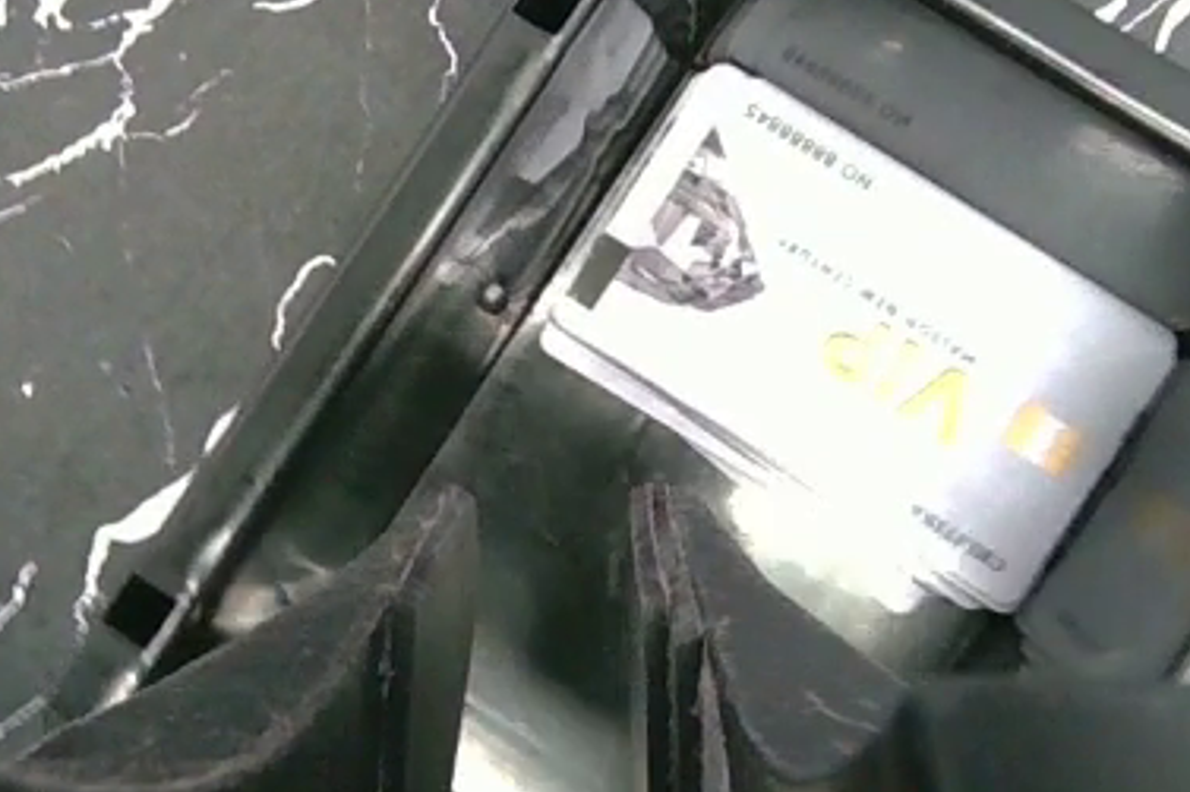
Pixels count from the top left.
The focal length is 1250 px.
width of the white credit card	2.2 inches
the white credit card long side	3.7 inches
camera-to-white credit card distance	8.2 inches
